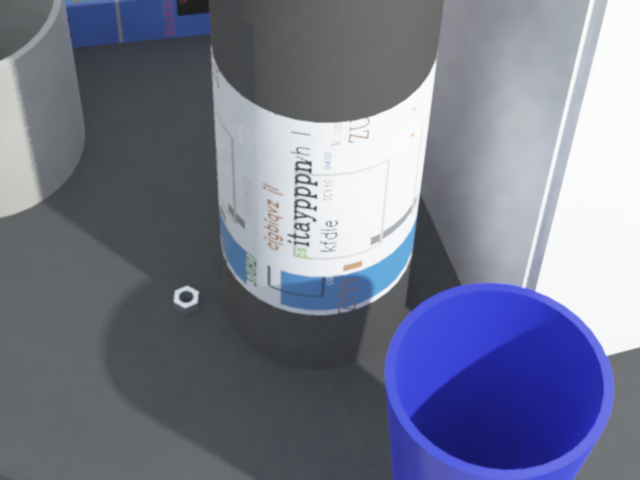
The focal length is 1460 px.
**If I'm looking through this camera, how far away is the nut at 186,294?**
Depth: 60.3 centimeters.

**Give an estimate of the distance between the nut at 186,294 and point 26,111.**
About 9.9 centimeters, straight-line.

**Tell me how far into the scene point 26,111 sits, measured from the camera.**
It's about 58.8 centimeters away.

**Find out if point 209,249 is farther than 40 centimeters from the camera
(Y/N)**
Y

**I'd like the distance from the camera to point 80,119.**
I'd say 64.1 centimeters.

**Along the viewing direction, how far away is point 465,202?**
Point 465,202 sits about 58.0 centimeters away.

